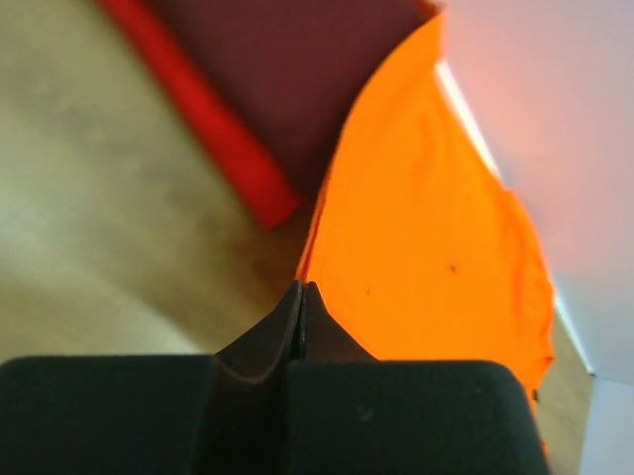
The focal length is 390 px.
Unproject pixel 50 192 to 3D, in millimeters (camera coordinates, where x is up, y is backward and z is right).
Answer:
(26, -203, -142)

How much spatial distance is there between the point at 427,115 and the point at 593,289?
477 mm

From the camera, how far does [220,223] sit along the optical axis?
10.56 inches

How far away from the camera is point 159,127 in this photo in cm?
24.2

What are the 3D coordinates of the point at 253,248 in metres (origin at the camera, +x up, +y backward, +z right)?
(-0.005, -0.285, -0.049)

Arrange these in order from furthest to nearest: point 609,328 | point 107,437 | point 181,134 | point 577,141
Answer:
point 609,328 > point 577,141 > point 181,134 > point 107,437

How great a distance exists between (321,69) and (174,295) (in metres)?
0.181

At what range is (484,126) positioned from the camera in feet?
1.647

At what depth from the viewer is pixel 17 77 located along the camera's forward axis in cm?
19.5

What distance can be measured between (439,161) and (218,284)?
0.291 meters

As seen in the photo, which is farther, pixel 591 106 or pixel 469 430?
pixel 591 106

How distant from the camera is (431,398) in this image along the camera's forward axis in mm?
32

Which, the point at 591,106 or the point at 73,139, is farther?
the point at 591,106

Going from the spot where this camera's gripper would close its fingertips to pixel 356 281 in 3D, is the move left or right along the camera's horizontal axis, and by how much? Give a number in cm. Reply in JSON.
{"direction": "right", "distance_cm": 3.8}

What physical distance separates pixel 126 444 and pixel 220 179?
252 millimetres

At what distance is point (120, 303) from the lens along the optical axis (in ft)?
0.735

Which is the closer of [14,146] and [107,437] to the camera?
[107,437]

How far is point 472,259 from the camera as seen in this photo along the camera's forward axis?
0.486 metres

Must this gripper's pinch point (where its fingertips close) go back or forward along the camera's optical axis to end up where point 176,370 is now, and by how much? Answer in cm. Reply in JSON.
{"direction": "back", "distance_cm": 11.6}

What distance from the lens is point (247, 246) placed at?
282 millimetres

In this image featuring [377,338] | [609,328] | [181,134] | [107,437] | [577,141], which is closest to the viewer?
[107,437]

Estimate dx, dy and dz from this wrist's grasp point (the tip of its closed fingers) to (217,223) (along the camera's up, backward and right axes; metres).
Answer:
(0.032, -0.117, -0.064)

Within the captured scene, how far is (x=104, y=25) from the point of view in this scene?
0.729 feet

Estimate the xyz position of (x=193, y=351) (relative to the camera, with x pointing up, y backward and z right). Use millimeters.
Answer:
(-72, -252, -82)

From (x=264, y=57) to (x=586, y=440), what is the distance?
39.95 inches

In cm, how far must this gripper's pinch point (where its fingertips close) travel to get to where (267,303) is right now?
14.9
